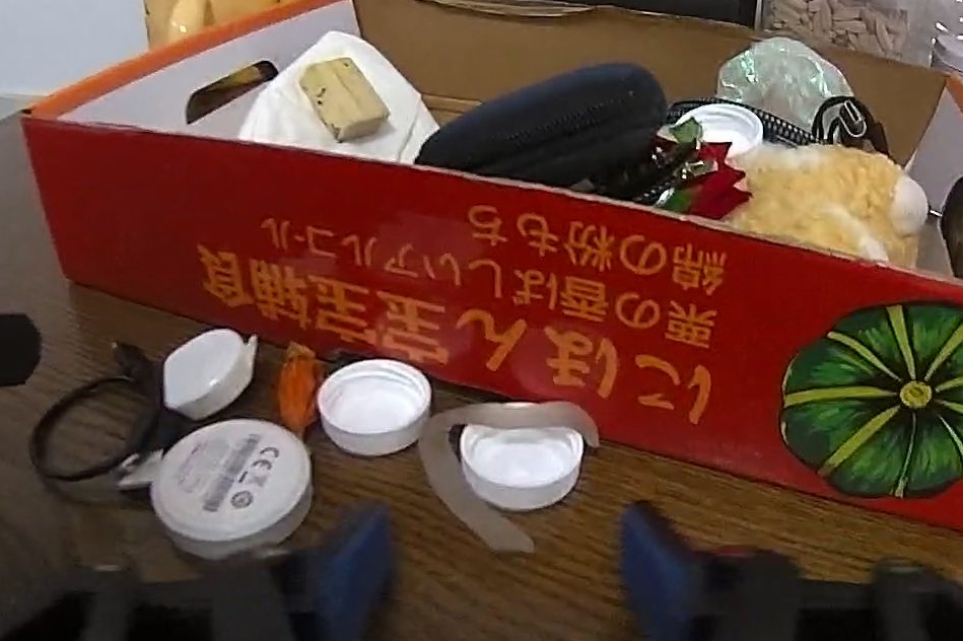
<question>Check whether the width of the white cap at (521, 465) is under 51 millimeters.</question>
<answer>Yes</answer>
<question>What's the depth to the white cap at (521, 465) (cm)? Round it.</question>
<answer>18 centimeters</answer>
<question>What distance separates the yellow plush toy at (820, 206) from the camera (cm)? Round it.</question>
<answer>19 centimeters</answer>
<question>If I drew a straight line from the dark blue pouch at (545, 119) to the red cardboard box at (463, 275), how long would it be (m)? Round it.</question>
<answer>0.05 meters</answer>
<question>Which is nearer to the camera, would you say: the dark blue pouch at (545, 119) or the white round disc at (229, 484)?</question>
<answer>The white round disc</answer>
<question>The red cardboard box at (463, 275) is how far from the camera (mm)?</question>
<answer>181 millimeters</answer>
